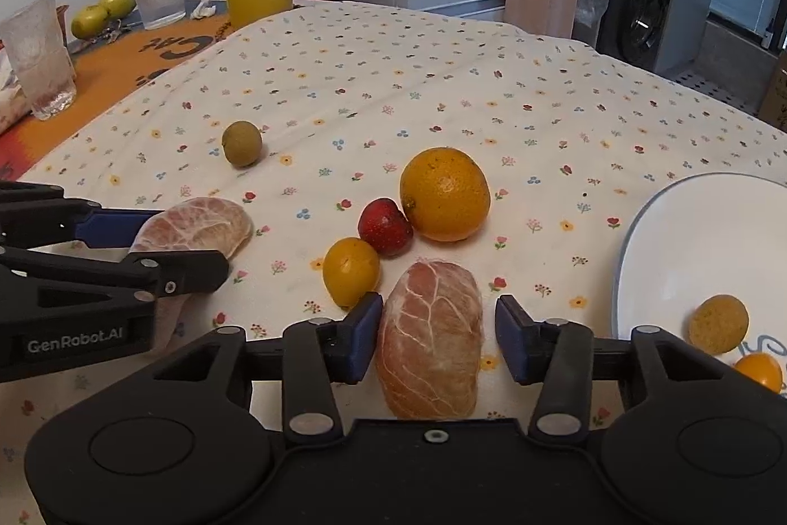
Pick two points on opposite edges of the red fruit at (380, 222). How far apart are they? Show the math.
Physical size ≈ 2.6 cm
Edges: (363, 208), (409, 246)
Apparent size = sqrt((409 - 363)^2 + (246 - 208)^2) = 60 px
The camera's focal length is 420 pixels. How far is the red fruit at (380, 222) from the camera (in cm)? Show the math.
Distance from the camera = focal length * physical size / apparent size = 420 * 2.6 / 60 = 18.2 cm
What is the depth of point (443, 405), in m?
0.109
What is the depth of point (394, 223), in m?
0.181
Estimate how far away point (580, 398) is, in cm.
6.3
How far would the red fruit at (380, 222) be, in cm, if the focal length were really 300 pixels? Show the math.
Distance from the camera = focal length * physical size / apparent size = 300 * 2.6 / 60 = 13.0 cm
